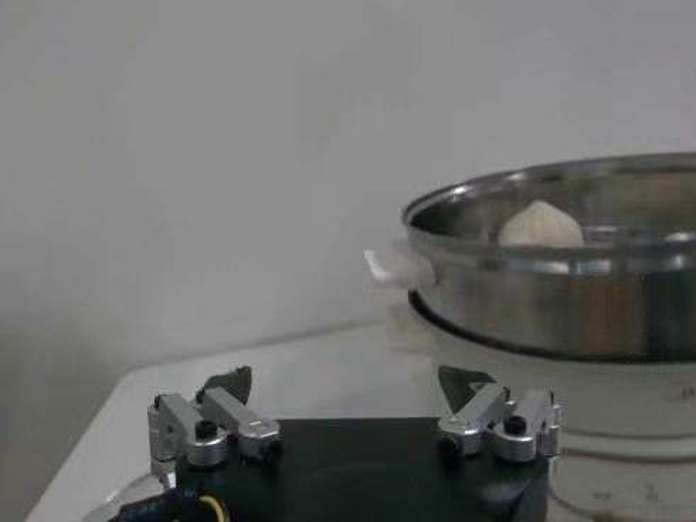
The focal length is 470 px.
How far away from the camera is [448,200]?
47.8cm

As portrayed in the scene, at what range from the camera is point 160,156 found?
2.055 ft

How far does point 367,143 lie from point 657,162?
339mm

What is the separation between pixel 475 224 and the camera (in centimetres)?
49.4

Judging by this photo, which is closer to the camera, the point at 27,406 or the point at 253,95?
the point at 253,95

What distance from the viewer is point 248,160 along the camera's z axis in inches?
25.27

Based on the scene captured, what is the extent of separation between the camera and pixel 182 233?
660 mm

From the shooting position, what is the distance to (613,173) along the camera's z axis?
0.477 meters

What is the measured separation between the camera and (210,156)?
63.4 centimetres

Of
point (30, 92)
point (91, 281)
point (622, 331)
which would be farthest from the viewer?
point (91, 281)

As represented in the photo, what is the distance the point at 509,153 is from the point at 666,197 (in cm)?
25.3

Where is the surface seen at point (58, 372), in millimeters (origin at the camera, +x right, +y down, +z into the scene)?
(-451, 173, 695)

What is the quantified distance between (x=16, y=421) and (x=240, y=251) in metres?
0.462

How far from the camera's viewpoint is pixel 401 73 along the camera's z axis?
63.2 cm

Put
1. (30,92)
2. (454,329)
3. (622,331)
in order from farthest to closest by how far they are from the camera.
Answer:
(30,92) > (454,329) > (622,331)

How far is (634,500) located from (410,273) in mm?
201

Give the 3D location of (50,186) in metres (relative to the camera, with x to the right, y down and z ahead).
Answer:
(-0.412, -0.103, 0.618)

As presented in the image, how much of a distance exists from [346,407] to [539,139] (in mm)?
462

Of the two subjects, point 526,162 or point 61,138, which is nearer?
point 61,138

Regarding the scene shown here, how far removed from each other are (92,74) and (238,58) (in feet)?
0.626

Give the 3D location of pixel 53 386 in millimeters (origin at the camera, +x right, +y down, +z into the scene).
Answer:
(-464, 197, 700)

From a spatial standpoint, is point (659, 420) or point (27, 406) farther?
point (27, 406)

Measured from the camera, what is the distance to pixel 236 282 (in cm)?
69.1
